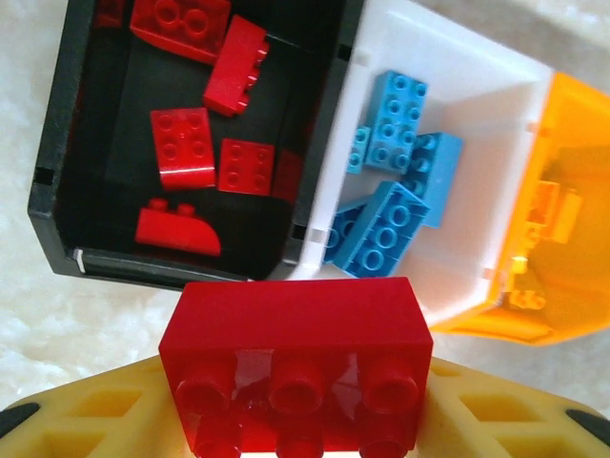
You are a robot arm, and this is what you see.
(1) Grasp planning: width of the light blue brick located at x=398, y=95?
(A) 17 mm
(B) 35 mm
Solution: B
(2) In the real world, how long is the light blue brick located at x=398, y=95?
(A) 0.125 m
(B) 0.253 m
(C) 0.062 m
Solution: C
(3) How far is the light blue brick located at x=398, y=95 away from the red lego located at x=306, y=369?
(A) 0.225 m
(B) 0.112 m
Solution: A
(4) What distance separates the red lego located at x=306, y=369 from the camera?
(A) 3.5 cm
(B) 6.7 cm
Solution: B
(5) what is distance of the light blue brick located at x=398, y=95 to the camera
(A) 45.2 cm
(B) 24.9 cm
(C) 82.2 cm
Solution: B
